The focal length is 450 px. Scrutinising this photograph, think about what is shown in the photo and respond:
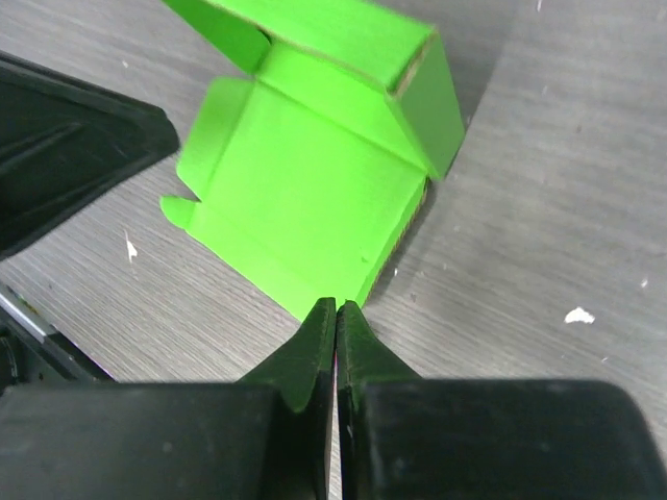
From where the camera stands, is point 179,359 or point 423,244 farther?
point 179,359

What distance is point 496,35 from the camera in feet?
0.638

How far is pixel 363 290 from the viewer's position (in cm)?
22.6

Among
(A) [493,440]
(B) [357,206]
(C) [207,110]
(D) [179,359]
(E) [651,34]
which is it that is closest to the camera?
(A) [493,440]

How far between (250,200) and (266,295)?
5.5cm

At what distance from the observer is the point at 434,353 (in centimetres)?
21.5

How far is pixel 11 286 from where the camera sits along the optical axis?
40.1 cm

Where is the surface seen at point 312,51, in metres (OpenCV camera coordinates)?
(-0.007, -0.063, 0.145)

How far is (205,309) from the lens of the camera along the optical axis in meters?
0.287

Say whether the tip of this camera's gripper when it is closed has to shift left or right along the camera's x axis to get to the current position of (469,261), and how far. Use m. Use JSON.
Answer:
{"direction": "right", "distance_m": 0.062}

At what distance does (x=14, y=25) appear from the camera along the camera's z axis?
37.5cm

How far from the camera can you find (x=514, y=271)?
0.196m

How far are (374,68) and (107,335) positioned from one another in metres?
0.298

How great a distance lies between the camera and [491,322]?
0.202 m

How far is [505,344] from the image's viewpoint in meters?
0.199

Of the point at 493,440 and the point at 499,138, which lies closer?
the point at 493,440

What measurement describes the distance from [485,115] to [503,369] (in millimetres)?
114

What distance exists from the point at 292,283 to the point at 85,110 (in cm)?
12.8

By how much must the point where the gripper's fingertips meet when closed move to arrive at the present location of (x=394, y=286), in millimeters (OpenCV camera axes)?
(30, -1, 75)

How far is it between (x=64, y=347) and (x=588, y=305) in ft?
1.239

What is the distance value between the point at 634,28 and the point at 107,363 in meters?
0.374

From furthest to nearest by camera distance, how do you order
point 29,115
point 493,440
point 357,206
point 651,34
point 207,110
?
1. point 207,110
2. point 357,206
3. point 651,34
4. point 29,115
5. point 493,440

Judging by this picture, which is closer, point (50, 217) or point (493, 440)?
point (493, 440)

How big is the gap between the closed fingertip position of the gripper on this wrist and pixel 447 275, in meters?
0.082

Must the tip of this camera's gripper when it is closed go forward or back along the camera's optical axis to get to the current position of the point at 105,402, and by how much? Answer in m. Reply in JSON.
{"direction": "back", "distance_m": 0.115}

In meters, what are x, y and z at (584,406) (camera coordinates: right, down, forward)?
(0.019, 0.012, 0.033)

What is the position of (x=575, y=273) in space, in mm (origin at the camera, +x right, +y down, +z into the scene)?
(101, 10, 184)
